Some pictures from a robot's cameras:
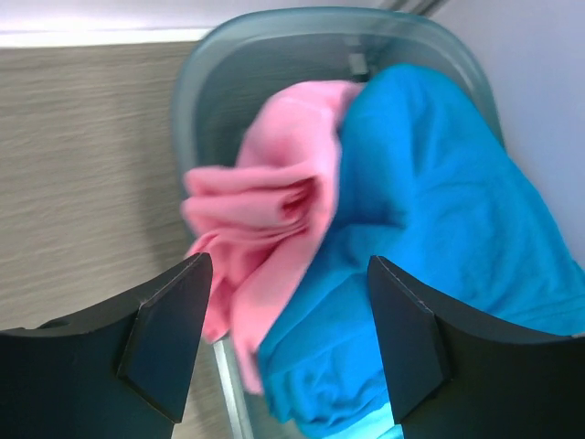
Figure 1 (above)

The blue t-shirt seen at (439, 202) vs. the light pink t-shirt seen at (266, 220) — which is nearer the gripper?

the light pink t-shirt

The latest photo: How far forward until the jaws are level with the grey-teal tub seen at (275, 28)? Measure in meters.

~0.155 metres

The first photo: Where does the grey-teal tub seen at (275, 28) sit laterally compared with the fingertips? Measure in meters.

left: 0.010 metres

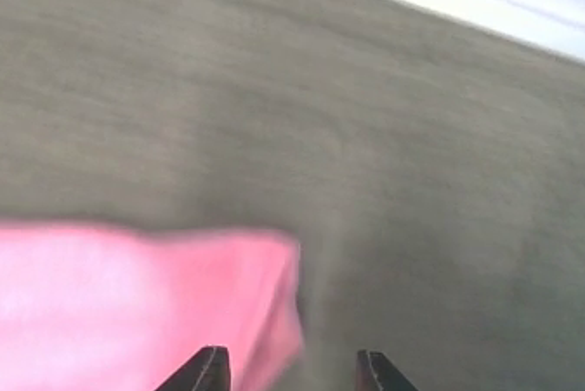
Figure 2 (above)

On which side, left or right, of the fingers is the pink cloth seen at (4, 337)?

left

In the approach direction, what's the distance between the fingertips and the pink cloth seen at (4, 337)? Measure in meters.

~0.029 metres

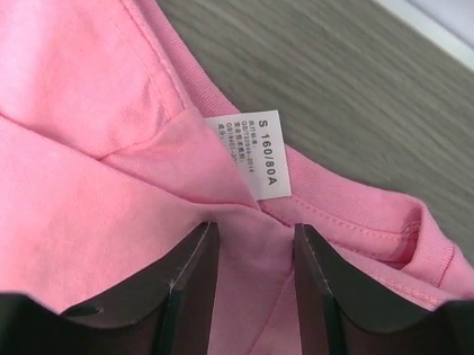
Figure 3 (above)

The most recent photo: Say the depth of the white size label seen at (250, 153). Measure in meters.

~0.154 metres

